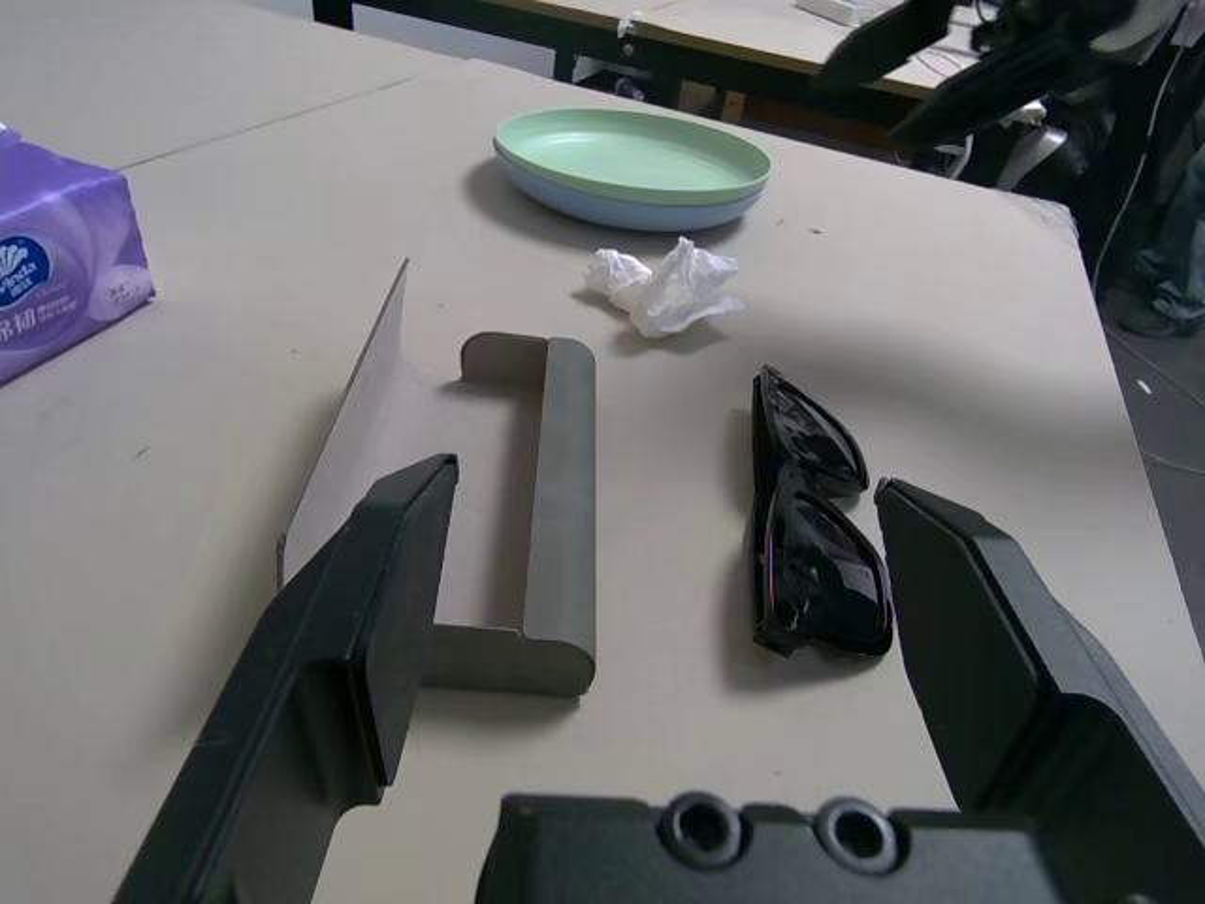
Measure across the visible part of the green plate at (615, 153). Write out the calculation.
Physical span ≈ 19.0 cm
Edges: (495, 136), (767, 175)
Apparent span = √((767 - 495)² + (175 - 136)²) = 275 px
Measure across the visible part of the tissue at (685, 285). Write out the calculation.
Physical span ≈ 6.5 cm
Edges: (606, 296), (729, 279)
Apparent span = √((729 - 606)² + (296 - 279)²) = 124 px
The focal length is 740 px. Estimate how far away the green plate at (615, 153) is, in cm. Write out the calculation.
Distance = focal length × physical span / apparent span = 740 × 19.0 / 275 = 51.1 cm
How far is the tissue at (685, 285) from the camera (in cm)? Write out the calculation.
Distance = focal length × physical span / apparent span = 740 × 6.5 / 124 = 38.8 cm
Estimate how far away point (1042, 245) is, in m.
0.561
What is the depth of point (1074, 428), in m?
0.369
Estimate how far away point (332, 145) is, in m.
0.516
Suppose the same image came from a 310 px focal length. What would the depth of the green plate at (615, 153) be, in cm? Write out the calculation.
Distance = focal length × physical span / apparent span = 310 × 19.0 / 275 = 21.4 cm
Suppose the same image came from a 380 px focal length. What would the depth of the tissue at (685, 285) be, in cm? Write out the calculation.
Distance = focal length × physical span / apparent span = 380 × 6.5 / 124 = 19.9 cm
